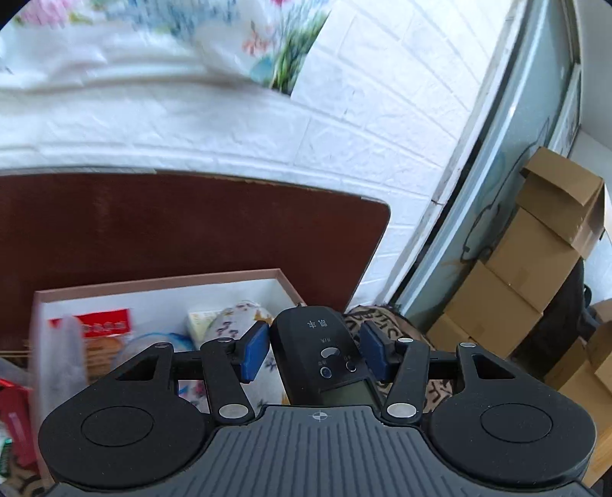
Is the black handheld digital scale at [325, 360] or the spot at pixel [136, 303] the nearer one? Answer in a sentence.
The nearer one is the black handheld digital scale at [325, 360].
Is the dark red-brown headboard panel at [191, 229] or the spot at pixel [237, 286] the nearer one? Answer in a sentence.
The nearer one is the dark red-brown headboard panel at [191, 229].
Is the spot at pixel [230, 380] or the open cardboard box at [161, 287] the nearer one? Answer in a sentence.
The nearer one is the spot at pixel [230, 380].
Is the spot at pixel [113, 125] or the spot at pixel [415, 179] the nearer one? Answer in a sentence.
The nearer one is the spot at pixel [113, 125].
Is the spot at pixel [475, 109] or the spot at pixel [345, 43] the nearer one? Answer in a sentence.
The nearer one is the spot at pixel [345, 43].
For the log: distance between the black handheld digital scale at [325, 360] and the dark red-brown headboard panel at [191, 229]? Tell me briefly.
About 208 millimetres, straight-line.
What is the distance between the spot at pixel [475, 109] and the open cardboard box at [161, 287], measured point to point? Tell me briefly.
Estimated: 672 millimetres.
